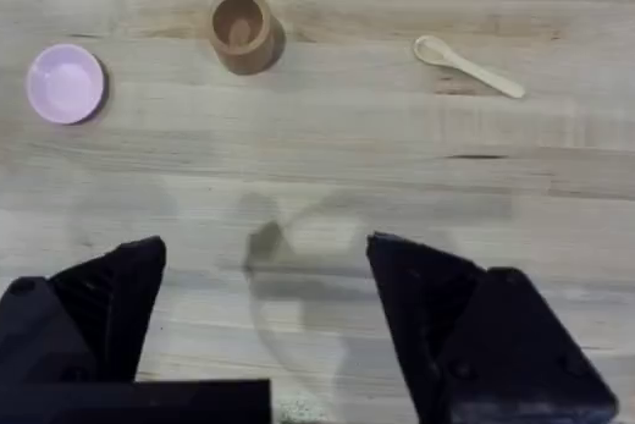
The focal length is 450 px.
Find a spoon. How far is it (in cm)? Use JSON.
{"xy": [468, 65], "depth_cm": 41.8}
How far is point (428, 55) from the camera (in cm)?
42.4
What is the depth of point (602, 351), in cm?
41.2
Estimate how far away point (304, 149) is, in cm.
43.4
